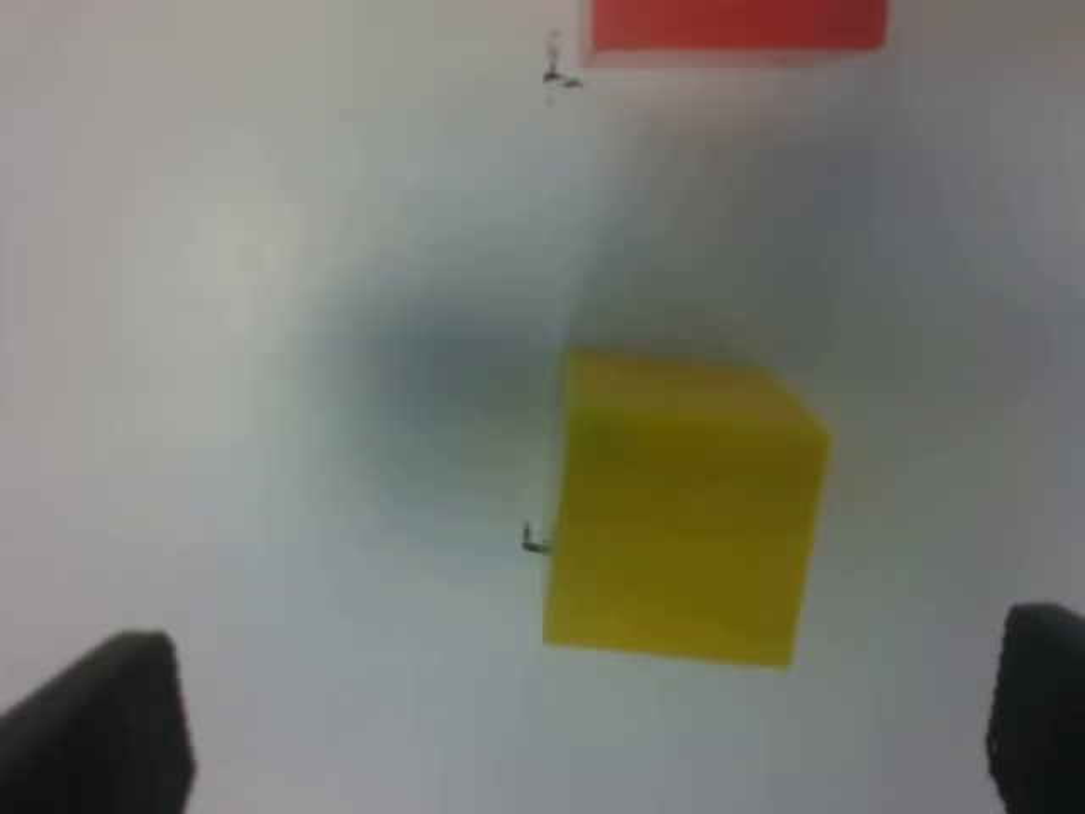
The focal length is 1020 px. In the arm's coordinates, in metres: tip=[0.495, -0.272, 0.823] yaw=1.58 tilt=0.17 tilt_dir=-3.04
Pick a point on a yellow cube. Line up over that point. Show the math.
Yellow cube: at (678, 504)
Going straight down, the gripper lands at: (572, 563)
Error right in the image ≈ 0.016 m
Error up in the image ≈ 0.010 m
Image right, in the arm's axes = (cos(yaw), sin(yaw)) = (cos(1.58), sin(1.58)) = (-0.009, 1.000)
Image up, in the arm's axes = (-sin(yaw), cos(yaw)) = (-1.000, -0.009)
Move = error right × image right + error up × image up = 0.016 × (-0.009, 1.000) + 0.010 × (-1.000, -0.009) = (-0.010, 0.016) m
New position = tip + move = (0.495, -0.272) + (-0.010, 0.016) = (0.485, -0.256) m
Distance to move = √((-0.010)² + 0.016²) = 0.019 m
Lined up already (within 0.02 m)? 0.019 < 0.02, so yes
